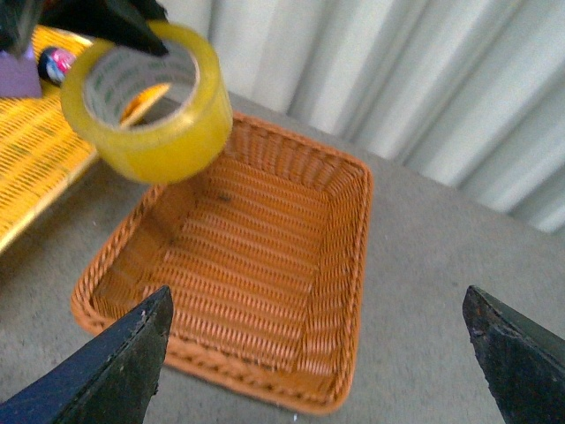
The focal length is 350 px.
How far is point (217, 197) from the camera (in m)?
0.448
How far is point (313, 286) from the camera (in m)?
0.402
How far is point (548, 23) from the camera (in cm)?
47.2
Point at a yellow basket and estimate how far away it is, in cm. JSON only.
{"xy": [44, 156], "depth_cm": 41.5}
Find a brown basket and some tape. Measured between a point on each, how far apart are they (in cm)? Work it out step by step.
Brown basket: pixel (256, 242), depth ≈ 42.0 cm
Tape: pixel (169, 149), depth ≈ 22.5 cm
Offset across the image ≈ 8.4 cm
Depth offset = 42.0 - 22.5 = 19.5 cm
Straight-line distance = √(offset across the image² + depth offset²) = √(8.4² + 19.5²) = 21.2 cm
